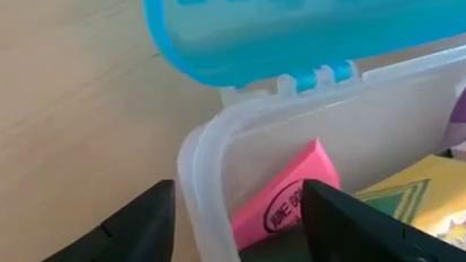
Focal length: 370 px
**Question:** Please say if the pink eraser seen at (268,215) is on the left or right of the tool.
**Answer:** right

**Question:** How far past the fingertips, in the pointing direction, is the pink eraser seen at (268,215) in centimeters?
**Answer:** 1.2

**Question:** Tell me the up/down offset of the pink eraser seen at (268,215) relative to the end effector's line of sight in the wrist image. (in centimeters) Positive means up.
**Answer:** -1.3

